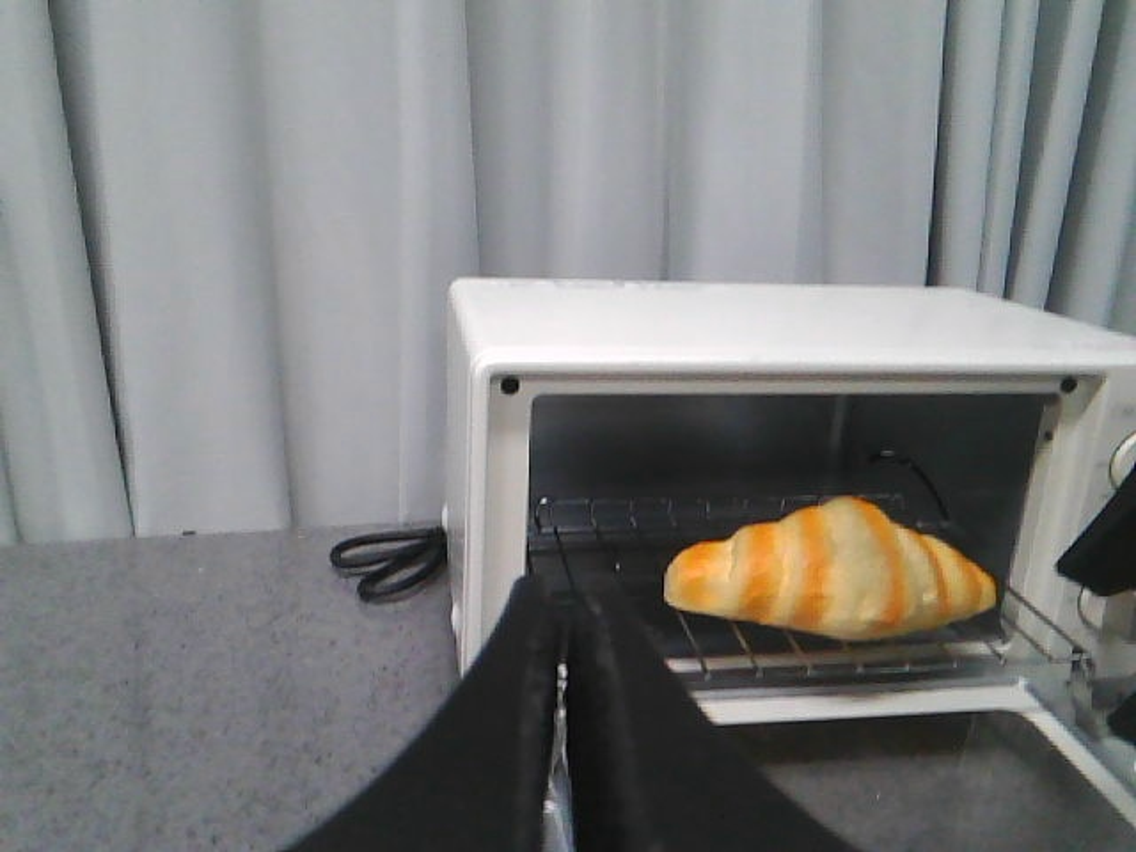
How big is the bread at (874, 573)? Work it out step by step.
Actual size ≈ 13.9 cm
Edges: (704, 542), (994, 595)
Apparent size = √((994 − 704)² + (595 − 542)²) = 295 px
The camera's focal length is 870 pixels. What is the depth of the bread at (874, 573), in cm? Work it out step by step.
Depth = focal length × actual size ÷ apparent size = 870 × 13.9 ÷ 295 = 41.0 cm
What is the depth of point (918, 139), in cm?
70.0
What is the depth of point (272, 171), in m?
0.586
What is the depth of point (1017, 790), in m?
0.412
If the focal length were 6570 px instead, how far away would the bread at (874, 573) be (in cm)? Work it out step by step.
Depth = focal length × actual size ÷ apparent size = 6570 × 13.9 ÷ 295 = 309.6 cm
